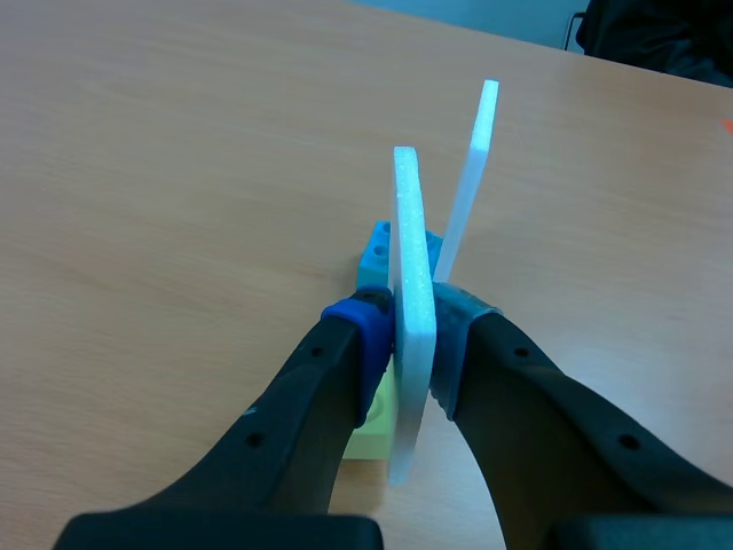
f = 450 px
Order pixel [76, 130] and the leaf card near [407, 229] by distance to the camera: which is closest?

the leaf card near [407, 229]

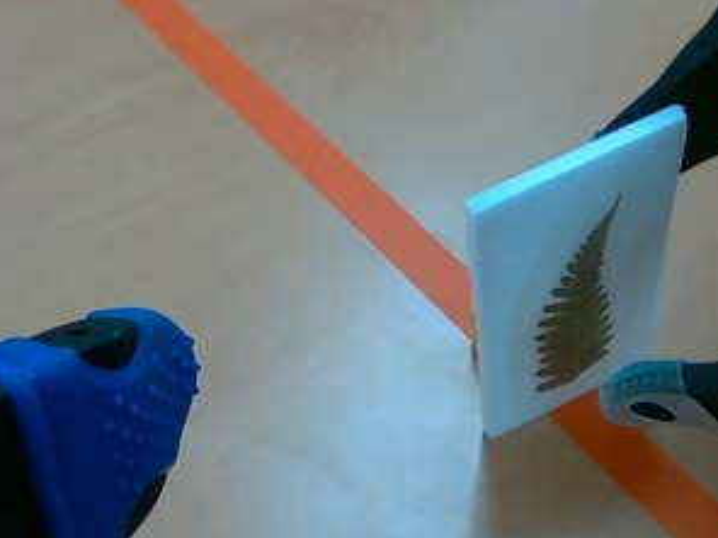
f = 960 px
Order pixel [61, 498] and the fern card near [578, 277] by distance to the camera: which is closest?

pixel [61, 498]

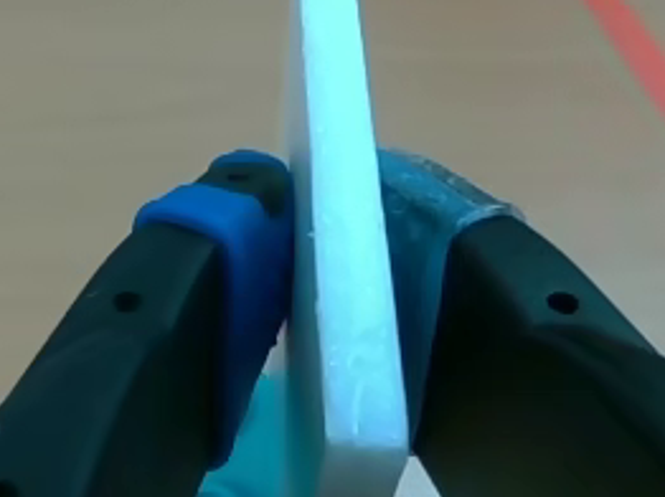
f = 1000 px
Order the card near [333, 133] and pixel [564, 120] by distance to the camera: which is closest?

the card near [333, 133]

